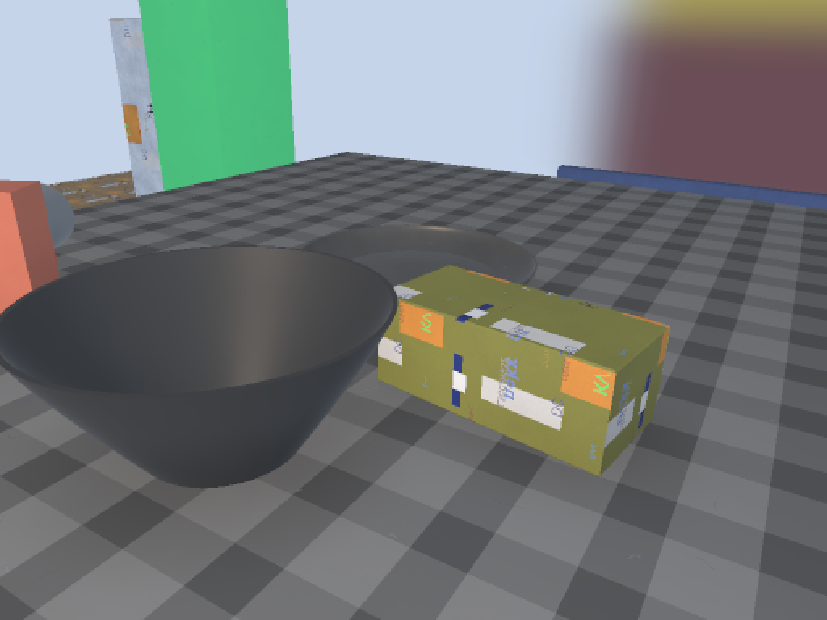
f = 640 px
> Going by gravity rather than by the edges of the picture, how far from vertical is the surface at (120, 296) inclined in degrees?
30
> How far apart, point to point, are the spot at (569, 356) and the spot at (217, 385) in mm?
154
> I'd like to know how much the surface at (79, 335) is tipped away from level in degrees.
58
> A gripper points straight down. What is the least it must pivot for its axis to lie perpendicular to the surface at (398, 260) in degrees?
0
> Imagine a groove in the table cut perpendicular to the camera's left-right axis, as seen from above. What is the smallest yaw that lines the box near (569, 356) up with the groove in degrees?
51
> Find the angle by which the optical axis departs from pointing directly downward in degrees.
67
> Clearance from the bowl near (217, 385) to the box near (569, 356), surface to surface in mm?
13
